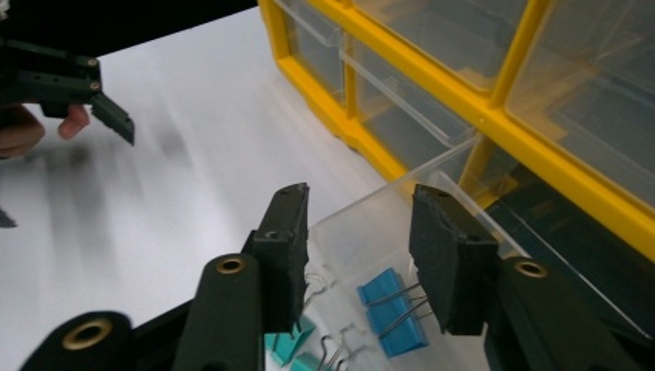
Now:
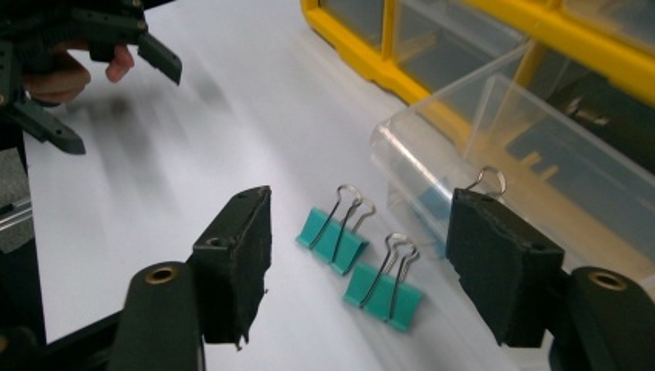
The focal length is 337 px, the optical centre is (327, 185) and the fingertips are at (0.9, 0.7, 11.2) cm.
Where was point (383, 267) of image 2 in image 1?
[321, 363]
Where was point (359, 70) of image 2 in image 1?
[326, 124]
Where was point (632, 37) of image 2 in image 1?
[570, 152]
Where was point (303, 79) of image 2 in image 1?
[269, 132]
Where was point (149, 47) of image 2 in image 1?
[101, 109]
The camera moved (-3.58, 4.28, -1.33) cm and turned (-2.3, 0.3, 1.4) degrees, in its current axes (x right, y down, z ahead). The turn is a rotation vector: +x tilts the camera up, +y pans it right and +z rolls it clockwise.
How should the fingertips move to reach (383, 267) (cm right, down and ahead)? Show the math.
In image 1: (321, 363)
Lens distortion: small
Corrected for the turn = (321, 363) rotated by (2.3, -0.3, -1.4) degrees = (323, 346)
Parallax in y = 346 - 267 = 79 px
Pixels from centre = 346 - 185 = 161 px
Depth = (focal length · move down - pixels from centre · move ahead) / parallax = (337 · 4.28 - 161 · (-1.33)) / 79 = (1442.36 - (-214.13)) / 79 = 1656.49 / 79 = 21.0 cm
Right of the camera = (x - centre x) · depth / focal length = (383 - 327) · 21.0 / 337 = 3.5 cm
Down from the camera = (y - centre y) · depth / focal length = (267 - 185) · 21.0 / 337 = 5.1 cm
From the fingertips = (right, down, depth) - fingertips = (3.5, 5.1, 21.0) - (0.9, 0.7, 11.2) = (2.6, 4.4, 9.8) cm
Would the fingertips close on that exact spot? no
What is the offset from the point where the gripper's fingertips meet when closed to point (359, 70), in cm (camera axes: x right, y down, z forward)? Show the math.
In image 1: (326, 124)
Lens distortion: small
Corrected for the turn = (326, 124) rotated by (2.3, -0.3, -1.4) degrees = (323, 110)
Parallax in y = 110 - 70 = 40 px
Pixels from centre = 110 - 185 = -75 px
Depth = (focal length · move down - pixels from centre · move ahead) / parallax = (337 · 4.28 - (-75) · (-1.33)) / 40 = (1442.36 - 99.75) / 40 = 1342.61 / 40 = 33.6 cm
Right of the camera = (x - centre x) · depth / focal length = (359 - 327) · 33.6 / 337 = 3.2 cm
Down from the camera = (y - centre y) · depth / focal length = (70 - 185) · 33.6 / 337 = -11.5 cm
From the fingertips = (right, down, depth) - fingertips = (3.2, -11.5, 33.6) - (0.9, 0.7, 11.2) = (2.3, -12.2, 22.4) cm
Would the fingertips close on that exact spot? no
